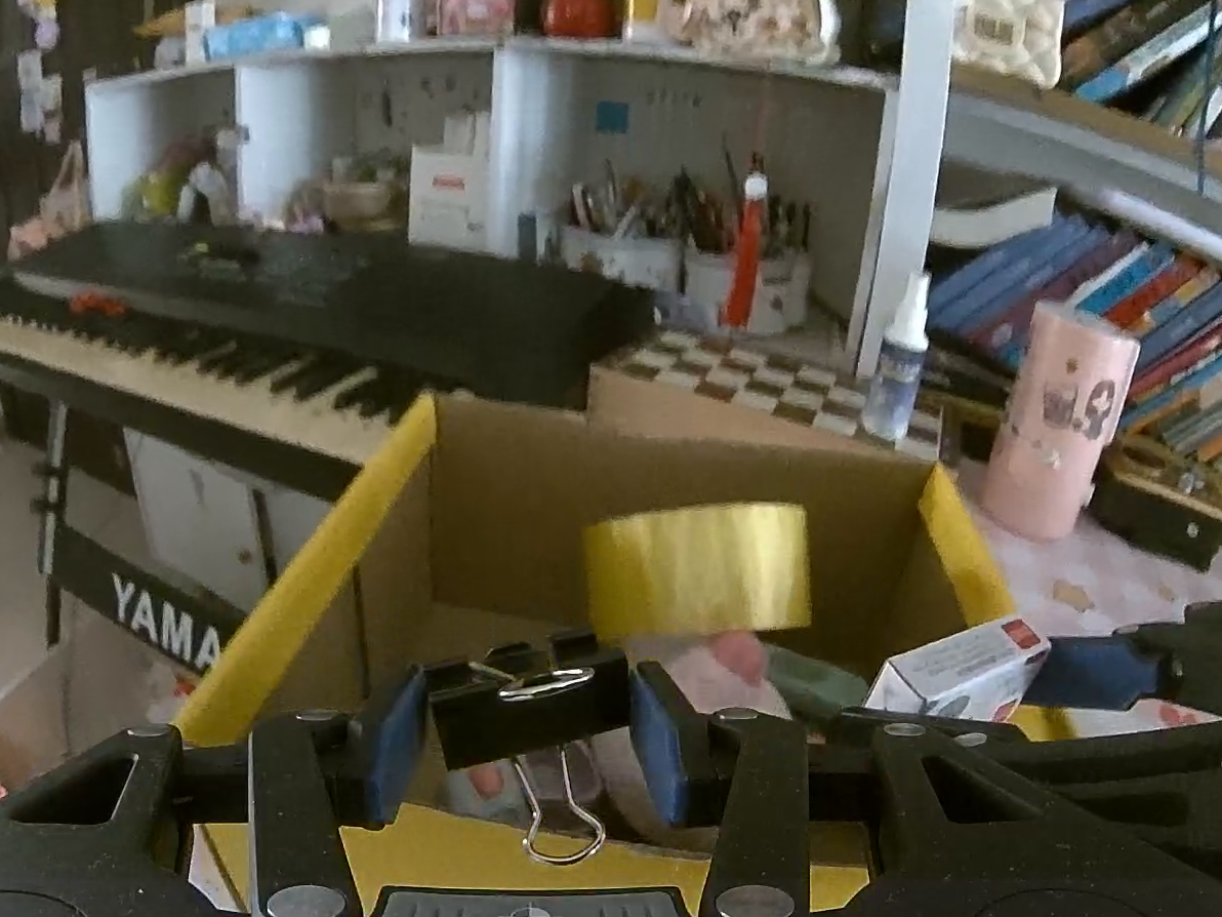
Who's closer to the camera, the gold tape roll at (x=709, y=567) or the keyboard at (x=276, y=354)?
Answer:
the gold tape roll
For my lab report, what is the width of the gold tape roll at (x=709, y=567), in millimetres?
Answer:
42 millimetres
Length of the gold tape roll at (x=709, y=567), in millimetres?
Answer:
78 millimetres
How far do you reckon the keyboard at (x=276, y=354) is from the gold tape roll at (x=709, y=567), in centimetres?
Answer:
52.0 centimetres
